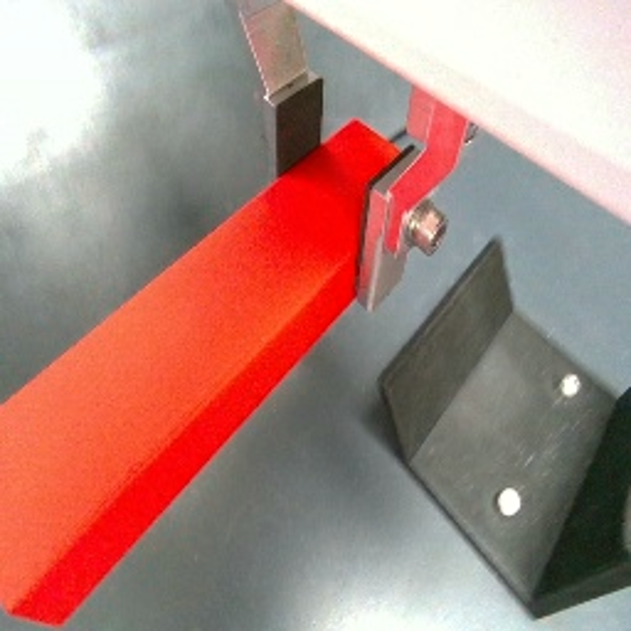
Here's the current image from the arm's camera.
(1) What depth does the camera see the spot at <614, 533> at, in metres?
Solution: Roughly 0.145 metres.
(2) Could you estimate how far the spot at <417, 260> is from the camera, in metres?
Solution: Roughly 0.286 metres.
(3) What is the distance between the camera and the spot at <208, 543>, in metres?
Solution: Roughly 0.189 metres.
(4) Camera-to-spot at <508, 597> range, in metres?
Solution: Roughly 0.184 metres.
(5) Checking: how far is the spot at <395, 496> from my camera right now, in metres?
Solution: Roughly 0.205 metres.
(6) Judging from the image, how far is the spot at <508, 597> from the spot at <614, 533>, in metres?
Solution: Roughly 0.060 metres.
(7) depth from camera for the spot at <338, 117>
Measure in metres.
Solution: Roughly 0.314 metres.
